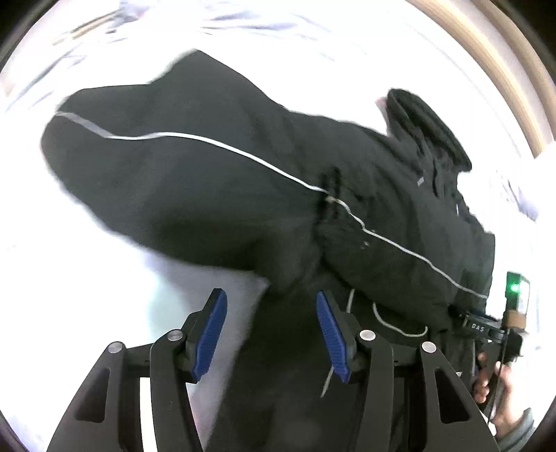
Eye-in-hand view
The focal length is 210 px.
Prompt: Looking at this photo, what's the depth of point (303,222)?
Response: 17.4 centimetres

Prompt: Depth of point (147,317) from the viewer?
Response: 13.6 centimetres

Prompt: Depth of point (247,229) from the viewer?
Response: 15.4 centimetres

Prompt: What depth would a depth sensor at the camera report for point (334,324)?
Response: 8.3 centimetres

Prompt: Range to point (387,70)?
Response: 40.7 centimetres

